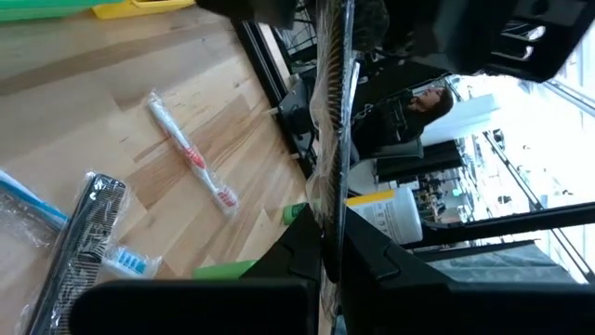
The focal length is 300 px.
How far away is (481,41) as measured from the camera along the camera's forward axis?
0.126 meters

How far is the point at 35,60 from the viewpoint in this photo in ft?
0.767

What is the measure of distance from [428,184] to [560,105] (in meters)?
1.926

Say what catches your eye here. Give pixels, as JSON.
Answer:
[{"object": "comb", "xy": [333, 120]}]

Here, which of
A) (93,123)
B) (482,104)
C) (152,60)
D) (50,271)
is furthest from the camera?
(482,104)

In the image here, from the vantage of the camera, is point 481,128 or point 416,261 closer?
point 416,261

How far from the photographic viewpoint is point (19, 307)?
0.191 m

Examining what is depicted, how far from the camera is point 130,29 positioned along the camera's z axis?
327mm

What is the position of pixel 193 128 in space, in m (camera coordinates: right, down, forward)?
(-0.135, -0.053, 0.384)

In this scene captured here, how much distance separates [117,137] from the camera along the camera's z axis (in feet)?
0.926

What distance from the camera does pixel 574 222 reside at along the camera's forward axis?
24.30 inches

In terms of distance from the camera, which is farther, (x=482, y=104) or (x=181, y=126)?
(x=482, y=104)

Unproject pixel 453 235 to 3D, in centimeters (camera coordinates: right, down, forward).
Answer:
(35.4, 15.1, 69.0)

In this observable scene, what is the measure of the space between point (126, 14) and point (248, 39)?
28.8 cm

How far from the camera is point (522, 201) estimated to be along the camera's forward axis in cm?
409.7

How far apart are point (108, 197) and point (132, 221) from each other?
49 millimetres

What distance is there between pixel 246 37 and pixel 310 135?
0.783ft

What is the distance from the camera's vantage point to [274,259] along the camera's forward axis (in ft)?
0.217
